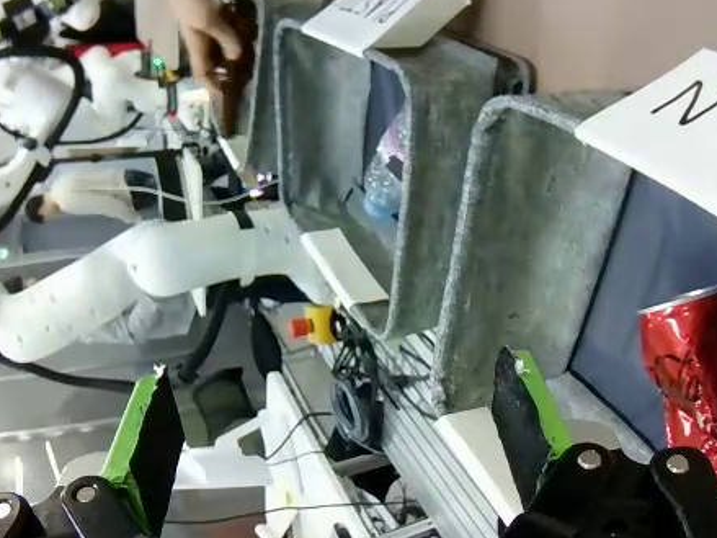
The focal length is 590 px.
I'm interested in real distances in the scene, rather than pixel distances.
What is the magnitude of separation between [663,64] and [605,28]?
5.1cm

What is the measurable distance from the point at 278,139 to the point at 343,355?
1.796 ft

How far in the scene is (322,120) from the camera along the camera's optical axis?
64.3cm

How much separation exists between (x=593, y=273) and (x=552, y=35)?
16.1cm

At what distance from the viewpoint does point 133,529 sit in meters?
0.090

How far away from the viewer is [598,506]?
0.094 meters

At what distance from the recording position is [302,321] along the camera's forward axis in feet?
3.775

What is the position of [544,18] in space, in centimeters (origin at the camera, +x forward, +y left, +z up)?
(37.2, -13.1, 16.9)

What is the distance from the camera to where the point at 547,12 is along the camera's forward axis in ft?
1.204

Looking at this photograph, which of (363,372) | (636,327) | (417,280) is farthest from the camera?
(363,372)

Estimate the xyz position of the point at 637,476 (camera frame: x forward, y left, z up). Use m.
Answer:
(0.102, -0.054, -0.040)

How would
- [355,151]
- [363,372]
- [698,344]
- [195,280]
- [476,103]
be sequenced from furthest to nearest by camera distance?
[363,372], [195,280], [355,151], [476,103], [698,344]

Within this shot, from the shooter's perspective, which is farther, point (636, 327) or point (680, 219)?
point (636, 327)

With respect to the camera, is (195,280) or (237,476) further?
(237,476)

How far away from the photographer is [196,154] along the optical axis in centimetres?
211.4

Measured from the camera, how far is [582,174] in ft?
1.109

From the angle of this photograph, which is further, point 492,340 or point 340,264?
point 340,264

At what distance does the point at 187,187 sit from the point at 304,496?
4.429 ft

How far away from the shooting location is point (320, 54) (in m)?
0.600

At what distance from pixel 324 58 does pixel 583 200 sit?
360 millimetres

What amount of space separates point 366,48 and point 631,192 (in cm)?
20.4

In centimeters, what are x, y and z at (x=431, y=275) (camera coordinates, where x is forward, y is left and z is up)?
(43.9, -5.5, -0.5)

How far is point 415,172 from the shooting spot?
0.383 meters
